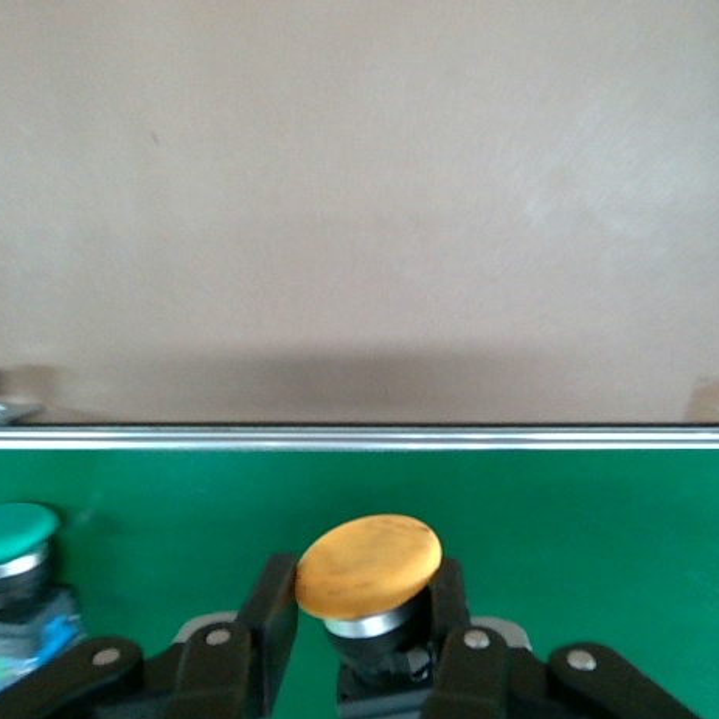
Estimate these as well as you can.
the orange-yellow button width estimate - 3.5 cm
depth of the orange-yellow button - 14.3 cm
